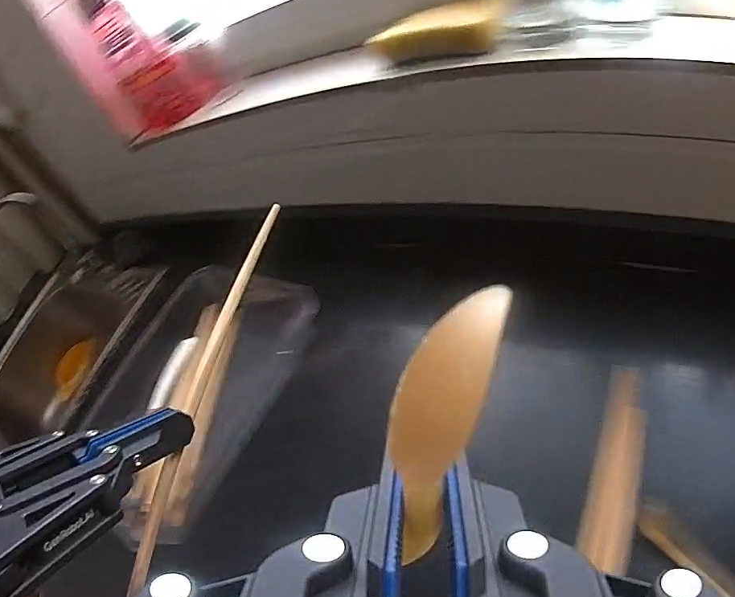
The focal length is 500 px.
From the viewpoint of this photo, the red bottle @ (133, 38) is nineteen inches away.
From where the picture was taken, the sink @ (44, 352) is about thirty-six inches away.
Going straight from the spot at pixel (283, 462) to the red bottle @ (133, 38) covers twenty inches.
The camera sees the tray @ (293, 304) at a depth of nineteen inches.
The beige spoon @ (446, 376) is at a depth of four inches.
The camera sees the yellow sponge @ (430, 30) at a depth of thirteen inches.
